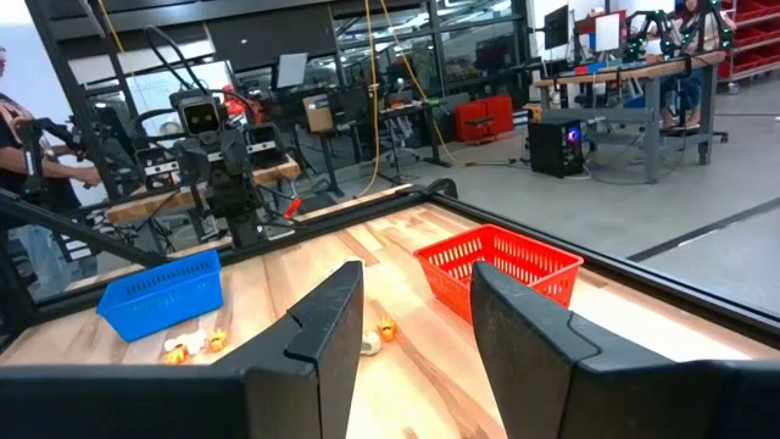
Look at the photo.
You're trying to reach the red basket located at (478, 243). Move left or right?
right

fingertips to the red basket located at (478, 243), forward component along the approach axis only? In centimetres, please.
35.6 centimetres

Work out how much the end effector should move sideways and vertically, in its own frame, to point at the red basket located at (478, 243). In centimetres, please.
10.0 centimetres to the right, 14.6 centimetres down

